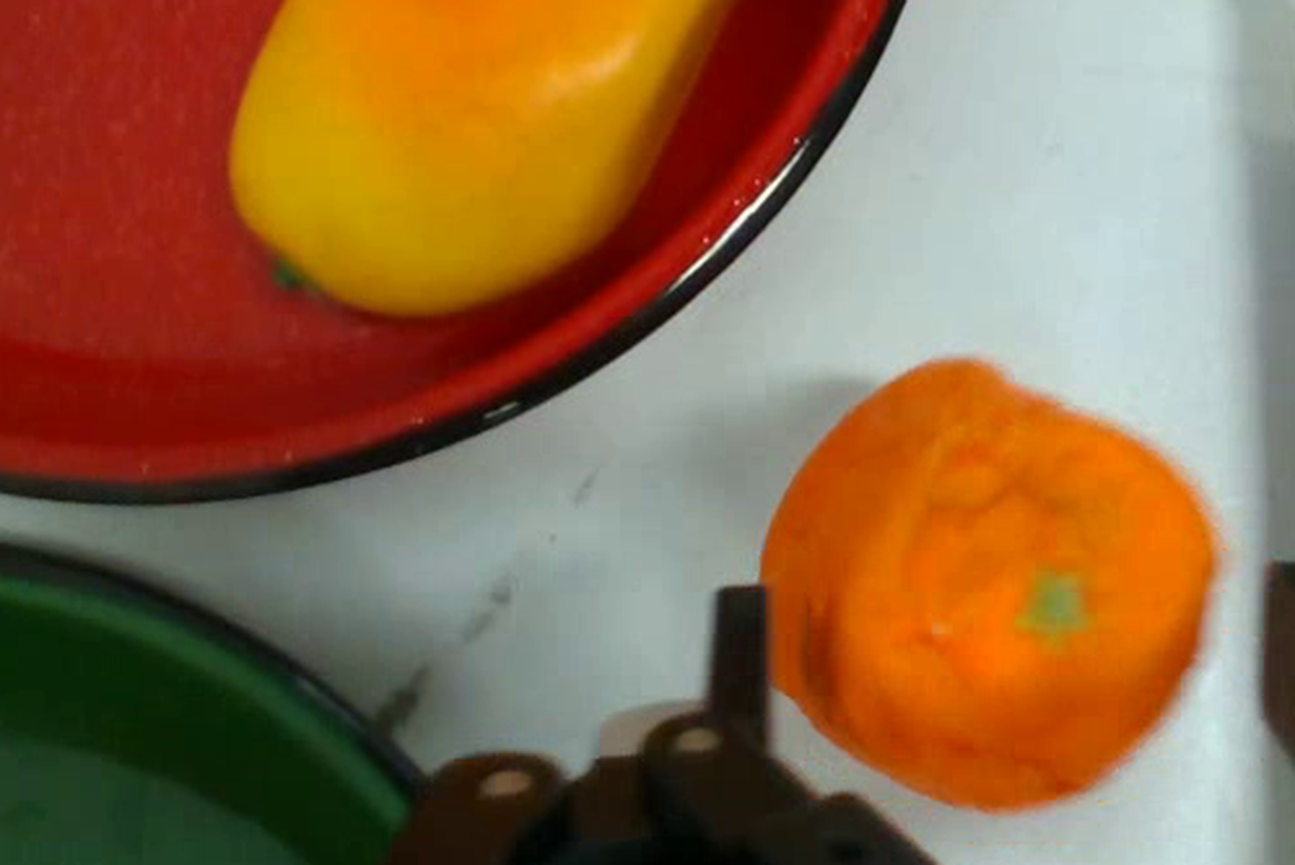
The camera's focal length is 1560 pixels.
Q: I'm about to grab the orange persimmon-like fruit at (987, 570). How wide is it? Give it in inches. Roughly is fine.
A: 2in
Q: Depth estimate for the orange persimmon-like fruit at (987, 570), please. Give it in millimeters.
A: 188mm
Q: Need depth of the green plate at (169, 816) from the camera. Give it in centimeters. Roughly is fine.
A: 25cm
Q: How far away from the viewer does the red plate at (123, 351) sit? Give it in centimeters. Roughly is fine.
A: 25cm
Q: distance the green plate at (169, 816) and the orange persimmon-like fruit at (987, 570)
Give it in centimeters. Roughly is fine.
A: 14cm
